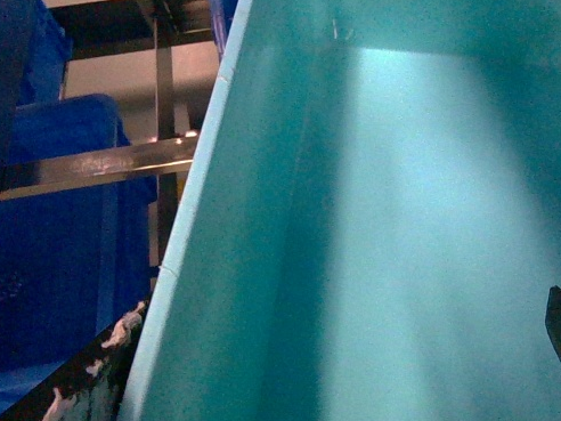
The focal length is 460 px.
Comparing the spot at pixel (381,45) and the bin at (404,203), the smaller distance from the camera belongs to the bin at (404,203).
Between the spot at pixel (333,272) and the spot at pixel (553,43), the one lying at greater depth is the spot at pixel (553,43).
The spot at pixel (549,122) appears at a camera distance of 23 cm.
